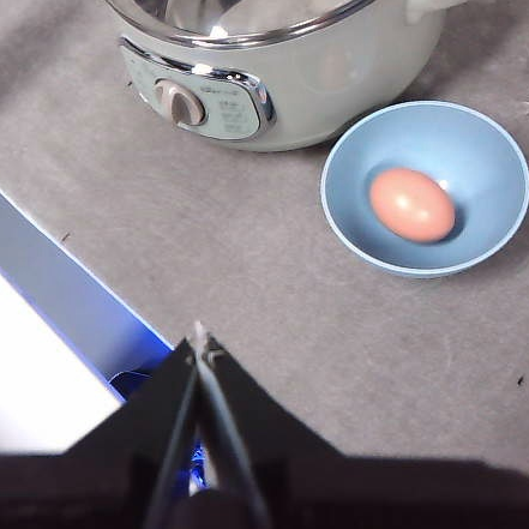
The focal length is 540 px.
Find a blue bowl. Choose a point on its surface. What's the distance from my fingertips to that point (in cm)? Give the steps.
Where the fingertips would meet: pixel (199, 350), depth ≈ 13.4 cm
Blue bowl: pixel (485, 187), depth ≈ 36.1 cm
Ahead = object depth − fingertip depth = 36.1 − 13.4 = 22.7 cm
Right of the fingertips ≈ 18.9 cm
Down from the fingertips ≈ -6.4 cm
Distance = √(ahead² + right² + down²) = √(22.7² + 18.9² + (-6.4)²) = 30.2 cm
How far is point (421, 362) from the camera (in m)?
0.354
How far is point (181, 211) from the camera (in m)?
0.442
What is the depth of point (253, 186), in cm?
43.3
